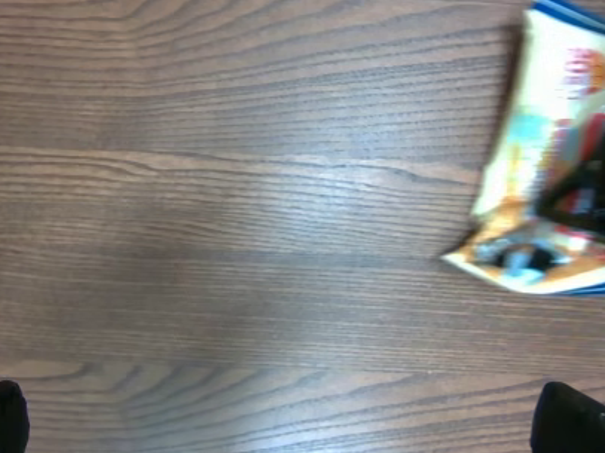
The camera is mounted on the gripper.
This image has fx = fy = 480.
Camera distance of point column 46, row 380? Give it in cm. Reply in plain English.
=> Looks like 35.1 centimetres.
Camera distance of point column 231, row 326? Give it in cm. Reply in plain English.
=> Looks like 36.2 centimetres.
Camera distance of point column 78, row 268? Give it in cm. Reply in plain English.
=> Looks like 35.1 centimetres.
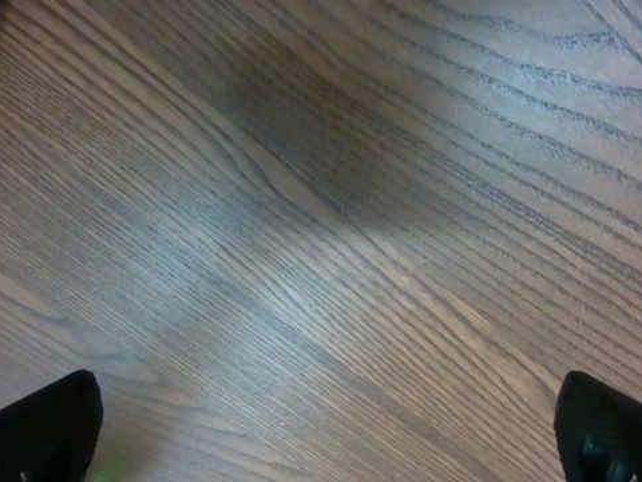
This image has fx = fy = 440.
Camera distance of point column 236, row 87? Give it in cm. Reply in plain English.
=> Looks like 18.7 centimetres.
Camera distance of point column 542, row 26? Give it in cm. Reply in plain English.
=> Looks like 16.3 centimetres.
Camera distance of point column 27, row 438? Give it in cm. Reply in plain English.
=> Looks like 7.4 centimetres.
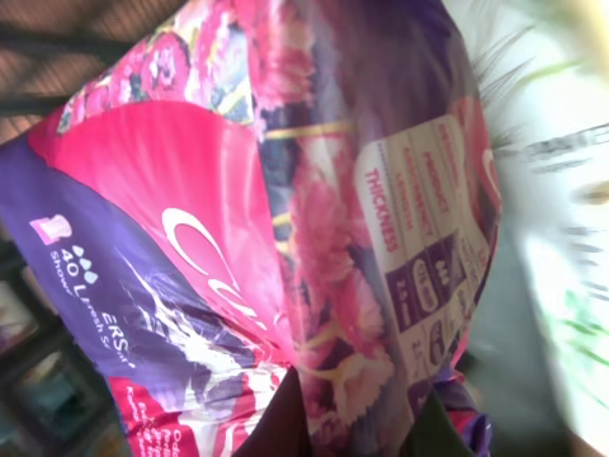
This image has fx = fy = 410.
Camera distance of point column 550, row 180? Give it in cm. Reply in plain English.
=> Looks like 12.2 centimetres.
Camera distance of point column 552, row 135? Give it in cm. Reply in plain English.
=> Looks like 11.8 centimetres.
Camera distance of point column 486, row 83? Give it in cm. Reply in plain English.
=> Looks like 12.7 centimetres.
